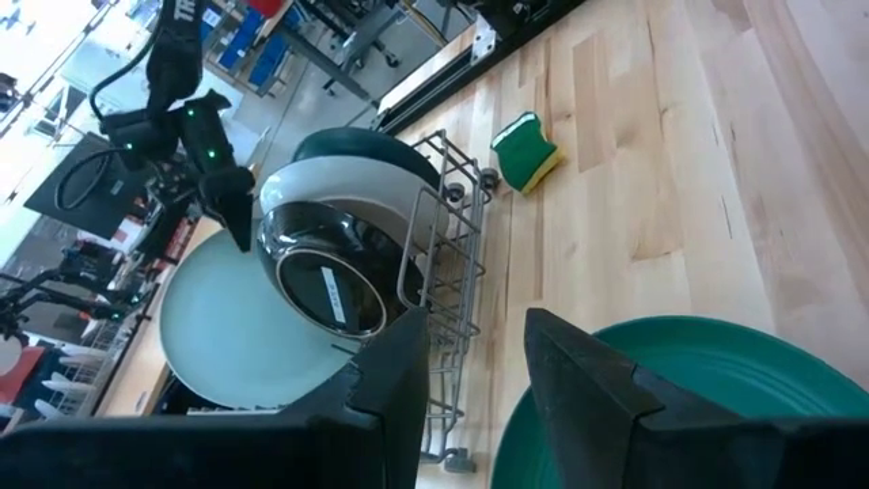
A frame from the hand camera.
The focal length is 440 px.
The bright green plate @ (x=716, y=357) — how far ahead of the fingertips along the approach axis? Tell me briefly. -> Approx. 15.1 centimeters.
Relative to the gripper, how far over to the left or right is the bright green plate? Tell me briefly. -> I'd say 17.3 centimeters right.
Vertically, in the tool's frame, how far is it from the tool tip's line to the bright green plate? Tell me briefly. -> Jog 11.0 centimeters down.
